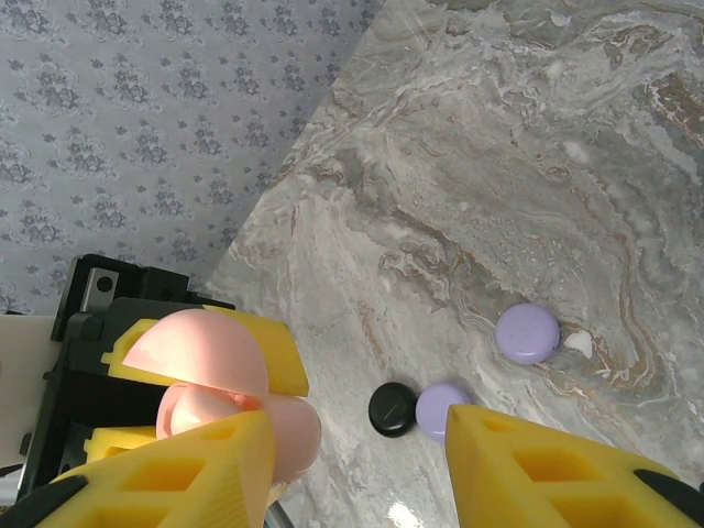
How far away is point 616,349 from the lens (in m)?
0.314

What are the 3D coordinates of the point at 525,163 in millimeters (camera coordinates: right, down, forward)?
(170, -100, 423)

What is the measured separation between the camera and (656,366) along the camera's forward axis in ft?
0.968

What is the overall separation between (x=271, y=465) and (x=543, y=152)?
0.410 meters

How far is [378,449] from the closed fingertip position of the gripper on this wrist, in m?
0.335

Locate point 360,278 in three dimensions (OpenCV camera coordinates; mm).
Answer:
(8, 17, 497)

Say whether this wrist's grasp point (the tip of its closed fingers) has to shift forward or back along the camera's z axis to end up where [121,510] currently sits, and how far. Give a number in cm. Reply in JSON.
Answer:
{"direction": "back", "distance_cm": 3.5}

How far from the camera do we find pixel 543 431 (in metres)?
0.076

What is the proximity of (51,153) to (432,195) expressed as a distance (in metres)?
0.504

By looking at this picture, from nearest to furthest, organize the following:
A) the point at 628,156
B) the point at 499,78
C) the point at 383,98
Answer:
1. the point at 628,156
2. the point at 499,78
3. the point at 383,98

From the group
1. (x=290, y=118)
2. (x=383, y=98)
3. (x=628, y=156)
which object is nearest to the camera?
(x=628, y=156)

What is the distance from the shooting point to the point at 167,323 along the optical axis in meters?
0.103

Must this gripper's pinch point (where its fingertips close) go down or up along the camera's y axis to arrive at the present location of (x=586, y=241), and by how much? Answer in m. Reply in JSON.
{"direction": "up", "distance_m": 0.055}

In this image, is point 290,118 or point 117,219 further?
point 290,118

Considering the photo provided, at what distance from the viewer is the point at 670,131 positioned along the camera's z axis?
1.151ft

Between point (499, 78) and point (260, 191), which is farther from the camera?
point (260, 191)

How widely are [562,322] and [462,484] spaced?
0.990 feet

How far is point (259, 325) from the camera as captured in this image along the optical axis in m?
0.131

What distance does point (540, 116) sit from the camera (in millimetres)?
434

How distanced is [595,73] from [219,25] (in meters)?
0.517

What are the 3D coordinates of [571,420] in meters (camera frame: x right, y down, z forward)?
(0.160, 0.115, 0.314)

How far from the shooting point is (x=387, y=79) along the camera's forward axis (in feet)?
2.029

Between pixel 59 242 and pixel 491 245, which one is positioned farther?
pixel 59 242

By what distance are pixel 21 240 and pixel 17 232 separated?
0.038 feet

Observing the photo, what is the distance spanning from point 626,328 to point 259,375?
31.3 centimetres

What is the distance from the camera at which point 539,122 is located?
1.419 ft

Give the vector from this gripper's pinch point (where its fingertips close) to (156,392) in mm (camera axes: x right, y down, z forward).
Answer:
(-78, 14, 73)
